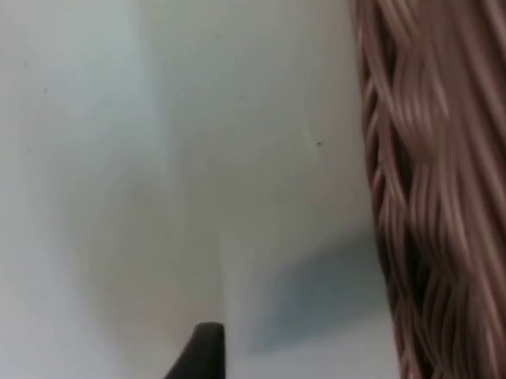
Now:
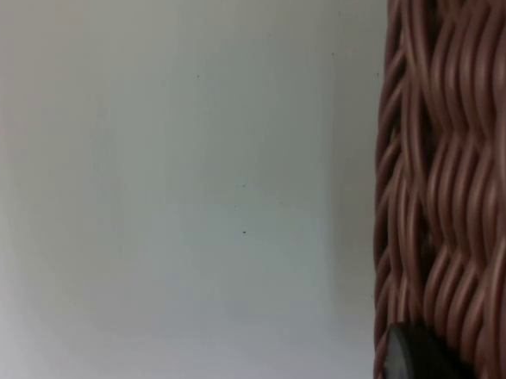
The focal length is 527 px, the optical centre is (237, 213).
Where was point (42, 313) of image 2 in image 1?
out of view
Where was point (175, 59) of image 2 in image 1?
out of view
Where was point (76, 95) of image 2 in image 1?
out of view
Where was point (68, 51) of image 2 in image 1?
out of view
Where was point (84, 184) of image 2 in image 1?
out of view
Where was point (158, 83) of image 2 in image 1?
out of view
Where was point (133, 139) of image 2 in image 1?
out of view
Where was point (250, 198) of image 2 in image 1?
out of view
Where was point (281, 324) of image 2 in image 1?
out of view
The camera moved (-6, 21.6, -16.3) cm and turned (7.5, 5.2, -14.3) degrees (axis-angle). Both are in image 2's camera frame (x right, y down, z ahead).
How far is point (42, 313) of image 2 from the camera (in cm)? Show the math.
In image 1: out of view, so can't triangulate
Depth: about 26.3 cm
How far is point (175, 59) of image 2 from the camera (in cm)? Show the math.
In image 1: out of view, so can't triangulate
Depth: about 27.4 cm
